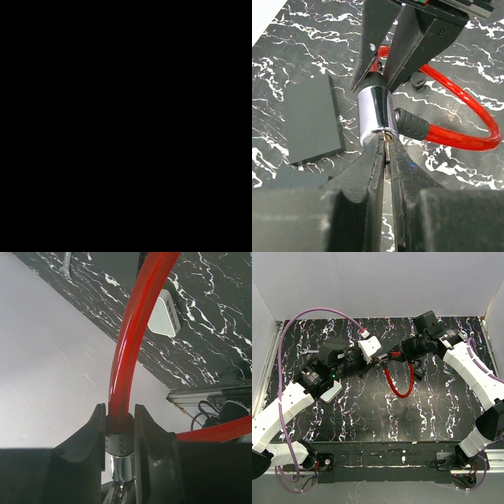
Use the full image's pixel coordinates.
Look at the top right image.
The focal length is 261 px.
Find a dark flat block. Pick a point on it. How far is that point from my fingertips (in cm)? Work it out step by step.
Where the fingertips would meet: pixel (387, 141), depth ≈ 14.9 cm
Dark flat block: pixel (314, 117), depth ≈ 48.1 cm
Ahead = object depth − fingertip depth = 48.1 − 14.9 = 33.2 cm
Right of the fingertips ≈ -14.0 cm
Down from the fingertips ≈ -0.4 cm
Distance = √(ahead² + right² + down²) = √(33.2² + (-14.0)² + (-0.4)²) = 36.0 cm
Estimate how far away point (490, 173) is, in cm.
40.8
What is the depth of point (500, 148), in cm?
41.8
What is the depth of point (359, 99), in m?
0.18
